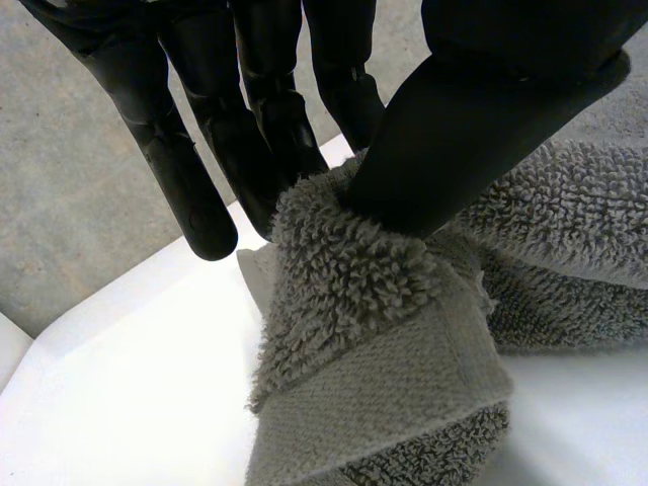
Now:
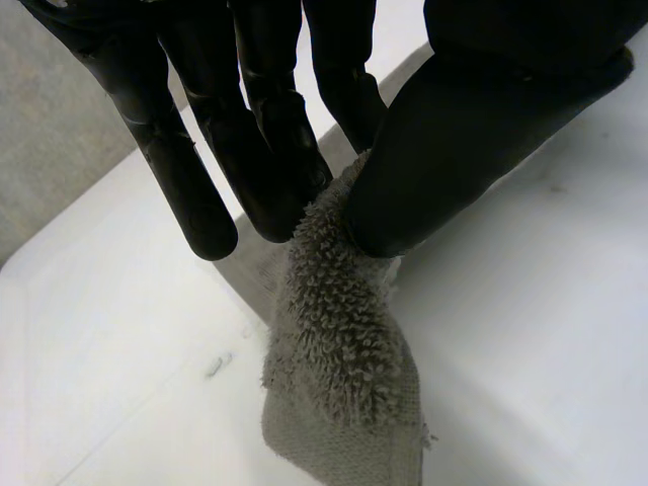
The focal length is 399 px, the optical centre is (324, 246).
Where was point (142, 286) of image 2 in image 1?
[188, 437]
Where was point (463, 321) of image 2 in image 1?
out of view
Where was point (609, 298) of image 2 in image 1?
out of view
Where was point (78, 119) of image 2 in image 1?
hidden
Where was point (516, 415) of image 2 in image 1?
out of view
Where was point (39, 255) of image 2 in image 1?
[82, 326]
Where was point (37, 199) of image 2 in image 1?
[103, 252]
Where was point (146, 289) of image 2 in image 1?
[193, 448]
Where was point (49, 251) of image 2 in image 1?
[93, 323]
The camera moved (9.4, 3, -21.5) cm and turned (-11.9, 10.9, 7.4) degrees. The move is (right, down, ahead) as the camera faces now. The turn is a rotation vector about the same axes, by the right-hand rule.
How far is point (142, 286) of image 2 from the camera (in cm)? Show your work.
Same point in image 1: (188, 437)
Lens distortion: small
Corrected for the turn = (188, 437) rotated by (11.9, -10.9, -7.4) degrees = (133, 374)
Disparity in y = 374 - 286 = 88 px
Pixels from centre = 374 - 246 = 128 px
Depth = (focal length * move down - pixels from centre * move ahead) / disparity = (399 * 3 - 128 * (-21.5)) / 88 = (1197 - (-2752)) / 88 = 3949 / 88 = 44.9 cm
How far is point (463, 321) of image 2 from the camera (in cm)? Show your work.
Same point in image 1: out of view, so can't triangulate
Depth by eye: about 25.6 cm
